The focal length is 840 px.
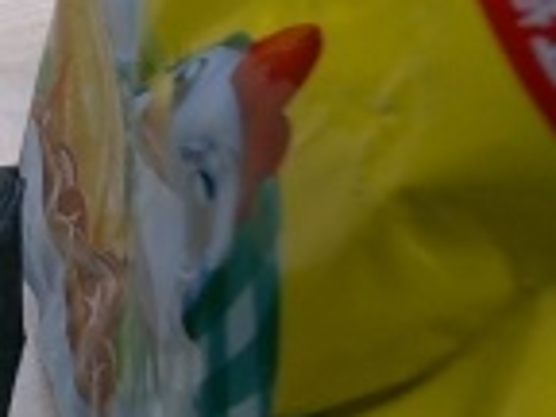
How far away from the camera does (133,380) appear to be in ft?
0.28

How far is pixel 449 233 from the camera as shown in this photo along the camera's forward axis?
0.05m

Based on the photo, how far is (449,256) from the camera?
0.05 meters

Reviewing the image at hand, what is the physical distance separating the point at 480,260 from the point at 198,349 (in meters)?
0.02

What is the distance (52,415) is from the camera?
5.71 inches

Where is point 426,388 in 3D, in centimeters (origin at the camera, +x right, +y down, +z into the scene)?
(0.9, 1.2, 5.7)

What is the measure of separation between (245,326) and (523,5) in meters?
0.03

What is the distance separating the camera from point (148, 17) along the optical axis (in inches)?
2.94

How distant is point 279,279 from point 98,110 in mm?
49

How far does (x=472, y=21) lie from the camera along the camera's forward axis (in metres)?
0.05

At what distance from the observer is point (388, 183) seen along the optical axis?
0.176ft

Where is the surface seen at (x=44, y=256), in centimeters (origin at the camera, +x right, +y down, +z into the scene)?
(-4.0, 0.8, 13.9)

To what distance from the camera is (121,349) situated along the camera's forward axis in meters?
0.09

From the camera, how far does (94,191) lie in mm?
103

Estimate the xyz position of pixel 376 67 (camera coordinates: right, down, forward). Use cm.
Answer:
(0.5, -0.8, 5.1)

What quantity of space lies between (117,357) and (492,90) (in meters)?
0.06

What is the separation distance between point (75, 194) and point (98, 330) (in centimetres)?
2.4
